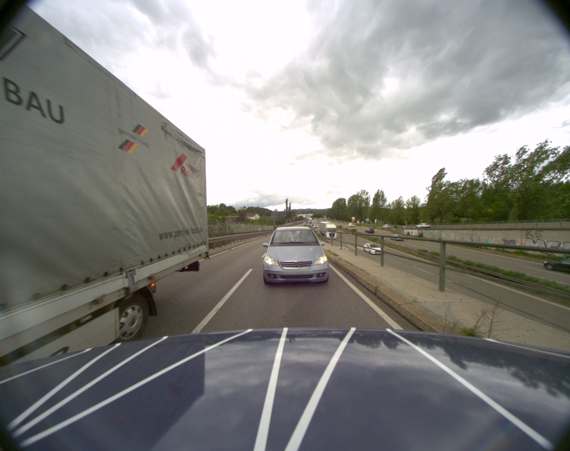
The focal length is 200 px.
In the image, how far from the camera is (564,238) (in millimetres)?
24971

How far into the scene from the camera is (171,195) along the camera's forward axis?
3.32m

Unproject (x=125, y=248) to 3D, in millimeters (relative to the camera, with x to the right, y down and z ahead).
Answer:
(-1875, 244, 2341)

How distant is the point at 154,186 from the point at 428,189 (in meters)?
73.3

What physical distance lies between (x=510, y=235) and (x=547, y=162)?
20.9 metres

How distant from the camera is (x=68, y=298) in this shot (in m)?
1.76

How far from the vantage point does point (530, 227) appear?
28465 millimetres

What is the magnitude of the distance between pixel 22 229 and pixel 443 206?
7589 centimetres

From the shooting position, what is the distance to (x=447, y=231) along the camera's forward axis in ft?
145

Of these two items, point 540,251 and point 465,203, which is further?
point 465,203

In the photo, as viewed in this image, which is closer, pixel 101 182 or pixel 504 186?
pixel 101 182

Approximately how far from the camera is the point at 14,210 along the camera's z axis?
1.36 meters

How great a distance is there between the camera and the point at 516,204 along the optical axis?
131 ft

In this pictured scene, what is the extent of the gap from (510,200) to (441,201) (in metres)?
12.7

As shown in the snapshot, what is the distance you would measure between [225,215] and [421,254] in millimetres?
28775

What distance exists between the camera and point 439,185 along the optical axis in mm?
57358

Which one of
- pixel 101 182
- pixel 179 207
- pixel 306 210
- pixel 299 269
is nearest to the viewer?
pixel 101 182

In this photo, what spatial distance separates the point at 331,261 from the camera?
339 inches

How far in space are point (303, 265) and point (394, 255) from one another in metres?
30.7

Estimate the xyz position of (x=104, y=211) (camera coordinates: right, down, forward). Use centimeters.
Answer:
(-187, -17, 206)

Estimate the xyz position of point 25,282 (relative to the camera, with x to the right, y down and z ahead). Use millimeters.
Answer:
(-1873, 391, 1439)

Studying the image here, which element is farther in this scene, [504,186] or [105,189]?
[504,186]

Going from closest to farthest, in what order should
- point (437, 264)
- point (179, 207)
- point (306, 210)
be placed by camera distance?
point (179, 207) → point (437, 264) → point (306, 210)
